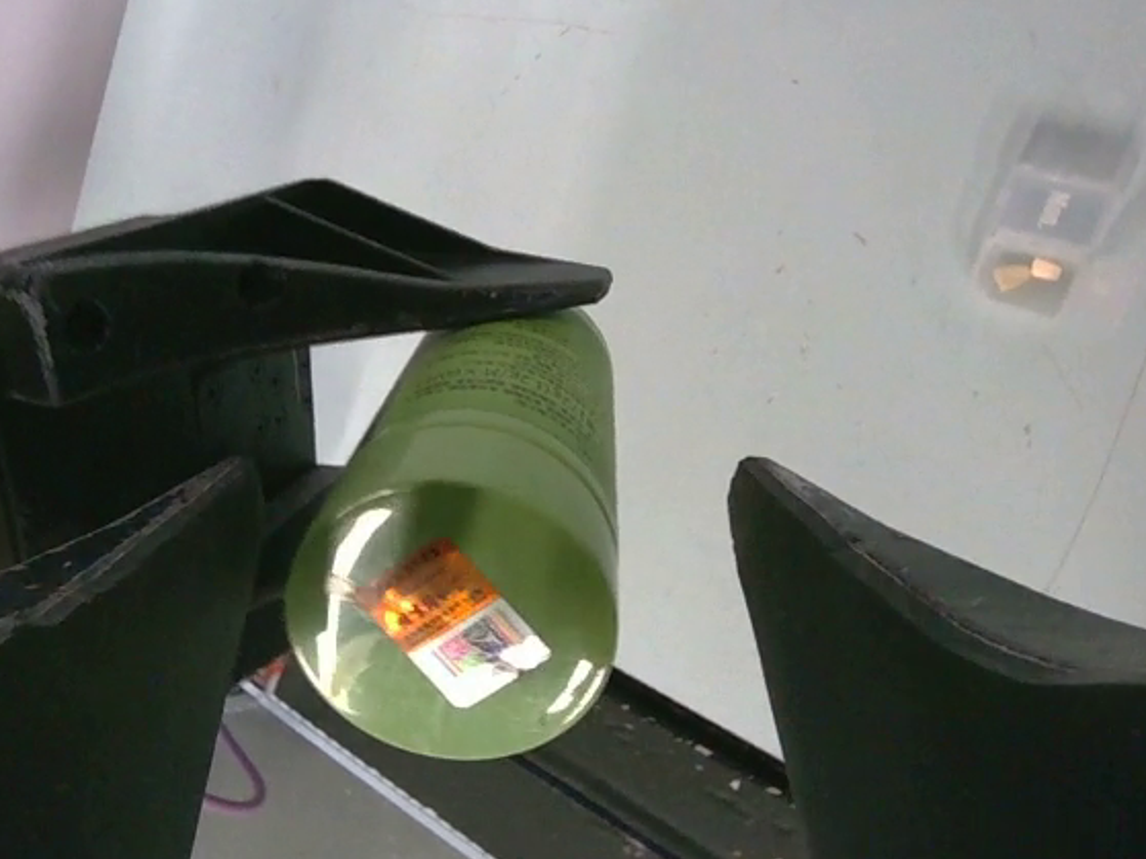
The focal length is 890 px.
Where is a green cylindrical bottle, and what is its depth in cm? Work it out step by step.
Pixel: (452, 587)
Edges: (308, 535), (614, 535)
Span in the image = 614 − 308 = 306 px
Real span ≈ 4.4 cm
Depth = focal length × real span ÷ span in the image = 890 × 4.4 ÷ 306 = 12.8 cm
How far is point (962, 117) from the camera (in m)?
0.385
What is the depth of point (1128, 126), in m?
0.355
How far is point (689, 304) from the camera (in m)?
0.442
